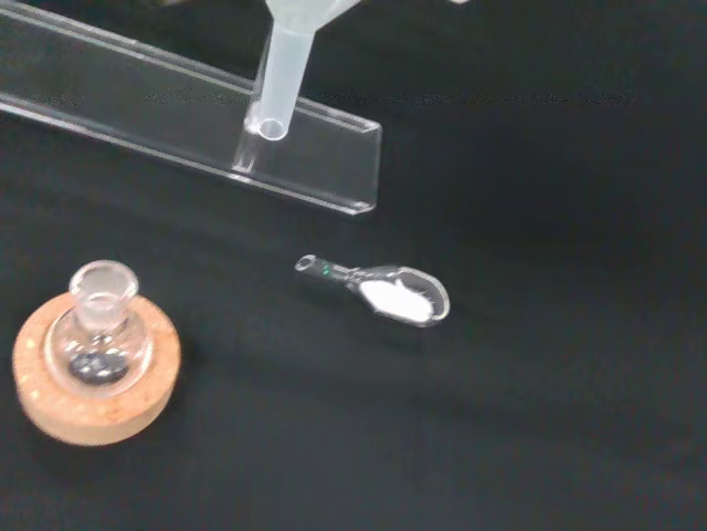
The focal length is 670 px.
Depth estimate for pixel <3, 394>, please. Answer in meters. 0.348 meters.
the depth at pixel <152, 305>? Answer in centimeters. 37.1 centimeters.
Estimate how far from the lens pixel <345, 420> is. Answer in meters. 0.406 meters.
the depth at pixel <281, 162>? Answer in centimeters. 50.4 centimeters.
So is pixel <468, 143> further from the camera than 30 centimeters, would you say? Yes.
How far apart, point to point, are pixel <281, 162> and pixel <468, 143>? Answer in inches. 7.3 inches.
